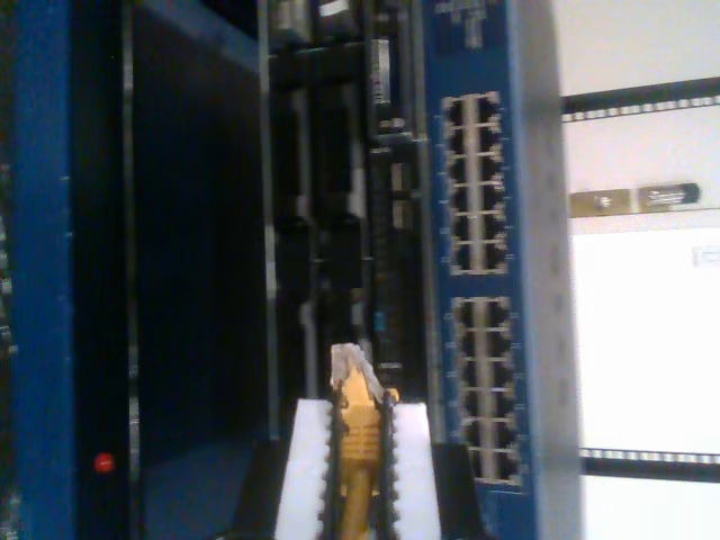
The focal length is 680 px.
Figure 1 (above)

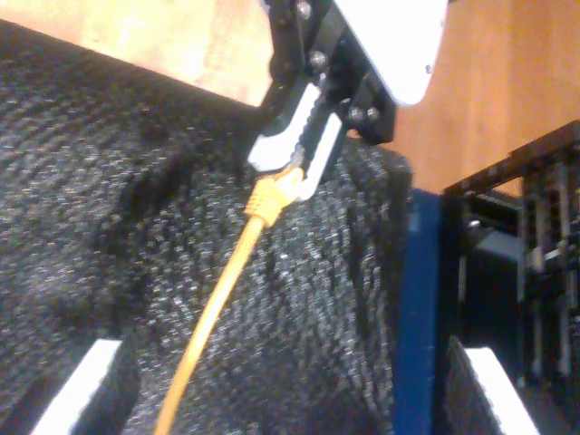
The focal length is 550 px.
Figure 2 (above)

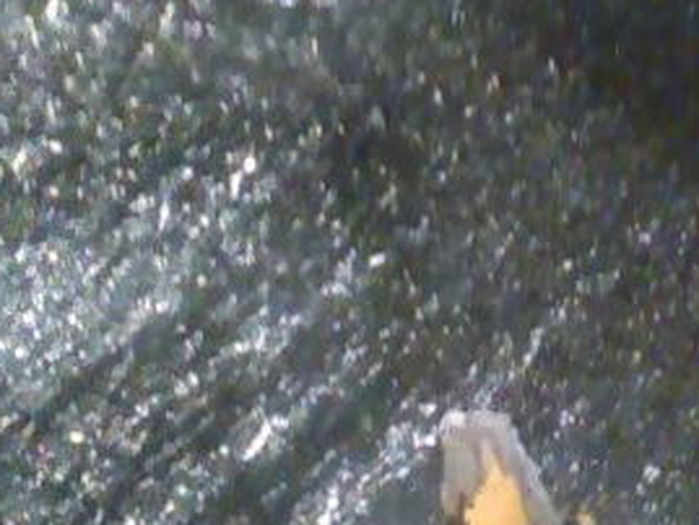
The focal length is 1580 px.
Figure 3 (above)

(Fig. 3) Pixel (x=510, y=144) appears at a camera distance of 0.315 meters.
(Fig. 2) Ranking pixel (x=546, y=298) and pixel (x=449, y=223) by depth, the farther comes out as pixel (x=449, y=223).
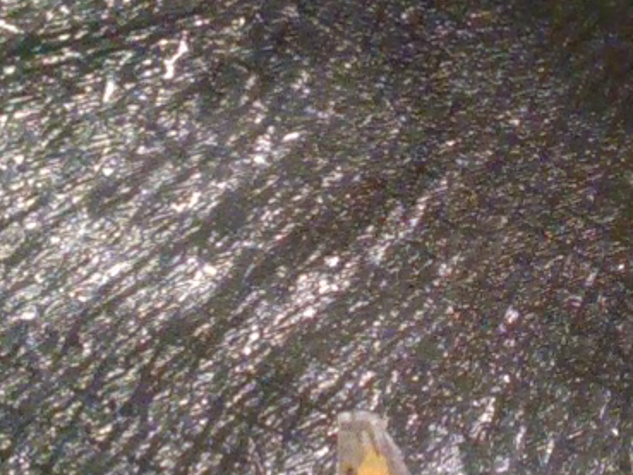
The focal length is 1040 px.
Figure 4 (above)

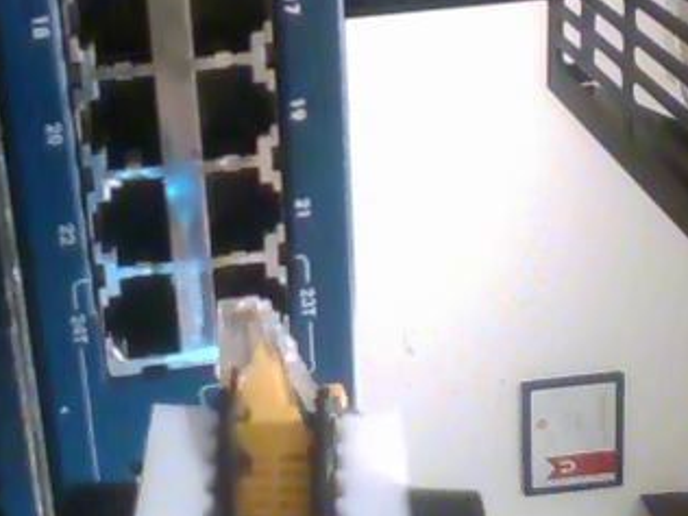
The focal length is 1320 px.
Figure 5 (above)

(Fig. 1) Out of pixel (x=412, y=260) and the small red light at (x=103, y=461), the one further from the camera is the small red light at (x=103, y=461).
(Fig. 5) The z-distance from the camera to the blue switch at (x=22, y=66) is 0.160 meters.
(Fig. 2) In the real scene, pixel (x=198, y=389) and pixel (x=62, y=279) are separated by 0.146 meters, point to point.
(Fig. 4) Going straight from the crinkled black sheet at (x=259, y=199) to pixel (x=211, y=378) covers 0.042 meters.
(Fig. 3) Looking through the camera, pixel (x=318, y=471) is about 0.302 meters away.
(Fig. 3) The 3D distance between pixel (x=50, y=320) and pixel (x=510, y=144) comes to 0.095 meters.
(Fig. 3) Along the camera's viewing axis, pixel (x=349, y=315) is 0.306 meters out.
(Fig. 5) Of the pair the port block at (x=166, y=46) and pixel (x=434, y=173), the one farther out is pixel (x=434, y=173).
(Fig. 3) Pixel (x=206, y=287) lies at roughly 0.299 meters from the camera.
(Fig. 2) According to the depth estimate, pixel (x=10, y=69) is 0.472 meters from the camera.
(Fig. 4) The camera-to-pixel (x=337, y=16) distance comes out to 0.245 meters.
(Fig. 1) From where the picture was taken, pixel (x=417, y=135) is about 0.331 meters away.
